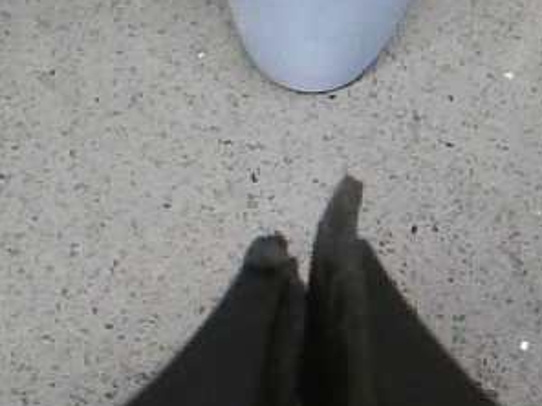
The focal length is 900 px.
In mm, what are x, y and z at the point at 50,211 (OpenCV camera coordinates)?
(-79, 2, 329)

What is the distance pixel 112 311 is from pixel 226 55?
0.363 ft

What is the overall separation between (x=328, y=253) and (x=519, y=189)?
23.5 cm

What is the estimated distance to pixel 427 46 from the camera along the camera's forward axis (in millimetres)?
363

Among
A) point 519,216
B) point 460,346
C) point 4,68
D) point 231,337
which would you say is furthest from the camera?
point 4,68

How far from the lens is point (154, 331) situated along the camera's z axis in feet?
1.024

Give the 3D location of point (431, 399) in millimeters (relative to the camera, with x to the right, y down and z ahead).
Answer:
(14, 17, 81)

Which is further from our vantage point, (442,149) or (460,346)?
(442,149)

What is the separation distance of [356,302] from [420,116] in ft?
0.845

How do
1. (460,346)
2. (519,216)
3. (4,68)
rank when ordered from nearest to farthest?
(460,346)
(519,216)
(4,68)

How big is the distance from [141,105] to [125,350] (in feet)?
0.310

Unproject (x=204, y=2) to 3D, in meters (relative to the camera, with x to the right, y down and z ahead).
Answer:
(-0.028, -0.083, 0.369)

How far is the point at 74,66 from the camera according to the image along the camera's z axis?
1.164 feet

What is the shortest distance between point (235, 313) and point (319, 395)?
14 millimetres

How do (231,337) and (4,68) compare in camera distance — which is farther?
(4,68)

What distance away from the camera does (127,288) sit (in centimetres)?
31.8

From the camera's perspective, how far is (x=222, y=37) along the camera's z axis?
0.362 meters

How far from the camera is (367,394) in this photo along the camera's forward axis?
0.083m

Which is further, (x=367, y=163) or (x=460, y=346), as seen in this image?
(x=367, y=163)

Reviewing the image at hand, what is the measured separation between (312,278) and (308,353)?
1.6cm

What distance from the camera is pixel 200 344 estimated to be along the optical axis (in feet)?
0.306

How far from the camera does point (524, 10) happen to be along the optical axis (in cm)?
37.2

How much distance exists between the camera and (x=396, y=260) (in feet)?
1.063
